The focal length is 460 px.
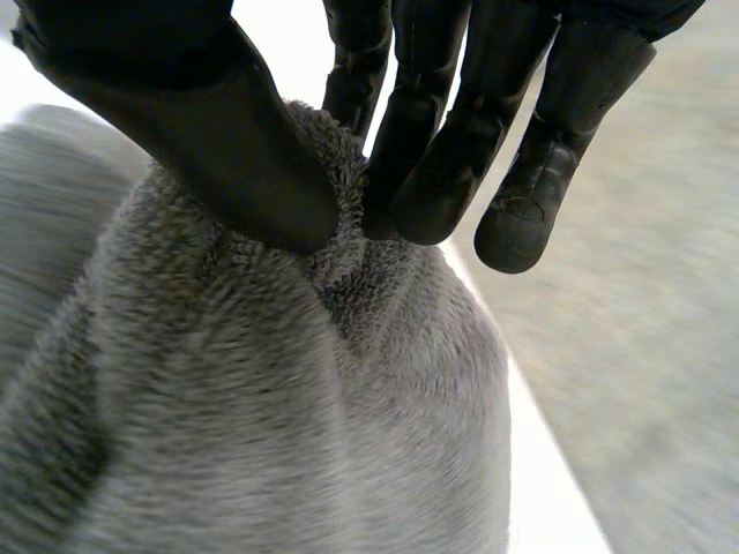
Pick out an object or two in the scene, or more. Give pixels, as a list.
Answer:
- towel (290, 439)

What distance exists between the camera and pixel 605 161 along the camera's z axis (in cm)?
67.8

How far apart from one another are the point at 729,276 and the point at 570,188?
0.240 metres

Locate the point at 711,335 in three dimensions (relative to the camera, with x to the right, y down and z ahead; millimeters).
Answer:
(408, 73, 530)

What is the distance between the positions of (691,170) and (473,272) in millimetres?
328

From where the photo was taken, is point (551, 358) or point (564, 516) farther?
point (551, 358)

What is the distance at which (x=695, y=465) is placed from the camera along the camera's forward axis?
50.2 cm

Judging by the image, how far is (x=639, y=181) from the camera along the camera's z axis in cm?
63.8

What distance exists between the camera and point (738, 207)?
0.555m

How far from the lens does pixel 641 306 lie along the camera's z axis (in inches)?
23.07

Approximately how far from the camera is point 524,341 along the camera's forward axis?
2.186 feet

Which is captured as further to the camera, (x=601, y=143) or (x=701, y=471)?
(x=601, y=143)

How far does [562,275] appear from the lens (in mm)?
662

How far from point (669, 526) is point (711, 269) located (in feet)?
0.994

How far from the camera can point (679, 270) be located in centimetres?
57.1

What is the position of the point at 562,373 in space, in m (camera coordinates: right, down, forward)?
(0.270, 0.137, 0.619)
